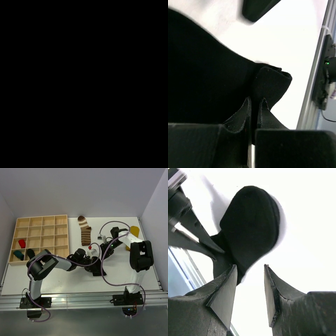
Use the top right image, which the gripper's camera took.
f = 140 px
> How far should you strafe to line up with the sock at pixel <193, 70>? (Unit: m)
Left 0.055 metres
